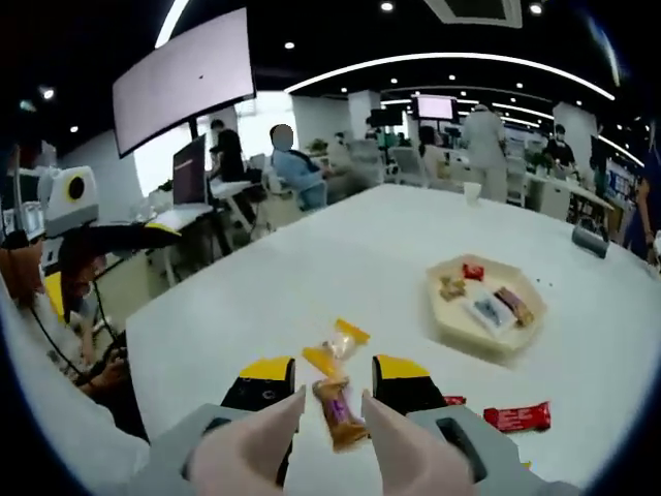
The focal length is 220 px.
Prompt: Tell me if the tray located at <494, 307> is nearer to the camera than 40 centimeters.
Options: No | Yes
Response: Yes

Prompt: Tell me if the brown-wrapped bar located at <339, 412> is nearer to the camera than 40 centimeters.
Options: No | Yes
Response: Yes

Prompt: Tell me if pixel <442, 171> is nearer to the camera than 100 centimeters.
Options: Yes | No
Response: No

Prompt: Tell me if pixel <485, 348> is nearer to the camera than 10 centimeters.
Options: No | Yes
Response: No

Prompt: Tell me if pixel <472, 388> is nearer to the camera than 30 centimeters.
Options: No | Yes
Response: Yes

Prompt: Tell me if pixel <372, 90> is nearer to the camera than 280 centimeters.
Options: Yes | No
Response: No

